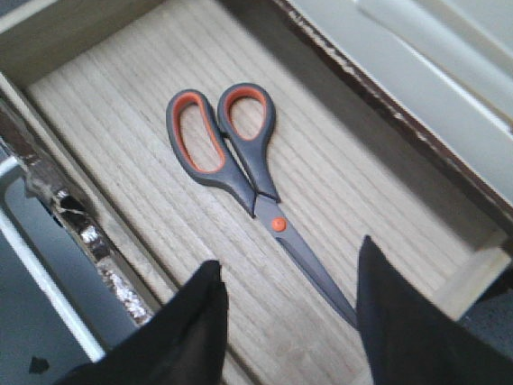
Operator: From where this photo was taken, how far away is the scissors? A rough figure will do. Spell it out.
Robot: Two hundred ninety-five millimetres.
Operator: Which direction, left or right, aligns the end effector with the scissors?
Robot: Left.
